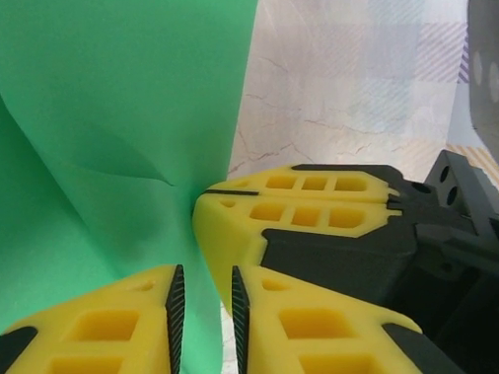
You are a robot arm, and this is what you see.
Relative to where the gripper currently aims, the green sheet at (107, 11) lies 2.7 centimeters to the left and 5.7 centimeters up.
Projected onto the approach axis, the distance from the fingertips to the green sheet comes to 4.3 centimeters.
